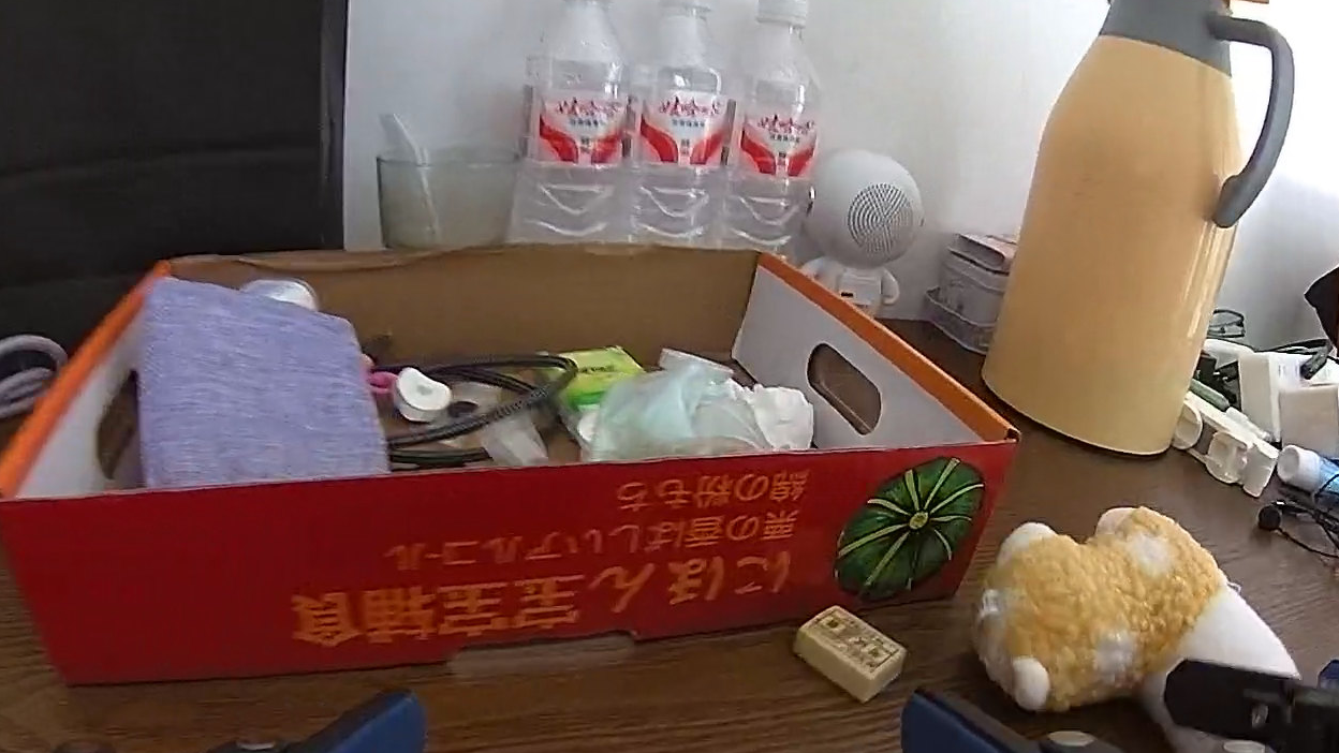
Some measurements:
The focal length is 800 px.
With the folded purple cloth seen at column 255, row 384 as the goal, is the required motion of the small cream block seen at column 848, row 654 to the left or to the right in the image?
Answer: left
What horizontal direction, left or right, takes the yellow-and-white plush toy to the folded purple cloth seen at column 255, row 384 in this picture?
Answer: left
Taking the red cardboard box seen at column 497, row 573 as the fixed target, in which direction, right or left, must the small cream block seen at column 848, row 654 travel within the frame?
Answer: left
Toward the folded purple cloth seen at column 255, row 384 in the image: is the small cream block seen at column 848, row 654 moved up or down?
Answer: up
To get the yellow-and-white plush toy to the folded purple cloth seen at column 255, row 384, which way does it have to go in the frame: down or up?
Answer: up
